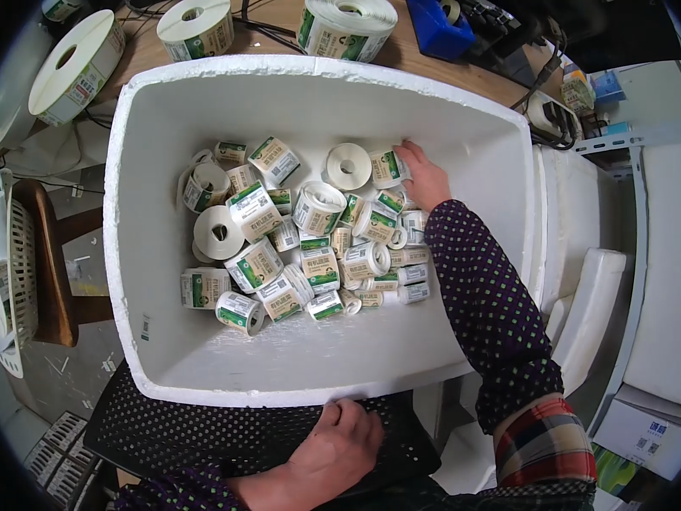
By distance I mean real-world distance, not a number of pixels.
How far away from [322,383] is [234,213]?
276 millimetres

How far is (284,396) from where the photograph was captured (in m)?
0.271

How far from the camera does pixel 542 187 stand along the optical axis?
1.147 feet

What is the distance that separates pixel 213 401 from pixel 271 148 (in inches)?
15.77

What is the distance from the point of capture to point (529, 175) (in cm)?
31.2

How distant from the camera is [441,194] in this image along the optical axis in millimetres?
419

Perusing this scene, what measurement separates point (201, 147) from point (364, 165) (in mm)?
332

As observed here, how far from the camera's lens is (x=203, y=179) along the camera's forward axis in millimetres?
418

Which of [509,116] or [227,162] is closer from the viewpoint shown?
[509,116]

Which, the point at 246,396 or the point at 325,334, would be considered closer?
the point at 246,396

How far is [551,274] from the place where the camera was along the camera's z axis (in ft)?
1.132

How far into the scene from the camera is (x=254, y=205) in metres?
0.382

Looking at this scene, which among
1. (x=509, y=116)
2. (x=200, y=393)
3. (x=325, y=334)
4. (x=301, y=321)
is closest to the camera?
(x=200, y=393)

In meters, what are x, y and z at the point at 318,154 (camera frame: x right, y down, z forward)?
(-0.047, -0.205, 0.505)

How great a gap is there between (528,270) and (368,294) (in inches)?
12.89

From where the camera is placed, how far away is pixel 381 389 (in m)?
0.297

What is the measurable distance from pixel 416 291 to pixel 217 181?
0.470 meters

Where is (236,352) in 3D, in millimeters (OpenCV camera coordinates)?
(-154, 143, 347)

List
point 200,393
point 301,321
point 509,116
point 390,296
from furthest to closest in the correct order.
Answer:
1. point 390,296
2. point 301,321
3. point 509,116
4. point 200,393

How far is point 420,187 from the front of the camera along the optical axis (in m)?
0.415

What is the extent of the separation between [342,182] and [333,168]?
3.3cm

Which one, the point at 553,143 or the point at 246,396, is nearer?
the point at 246,396

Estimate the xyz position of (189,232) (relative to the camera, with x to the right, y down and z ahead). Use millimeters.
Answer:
(-277, -41, 420)
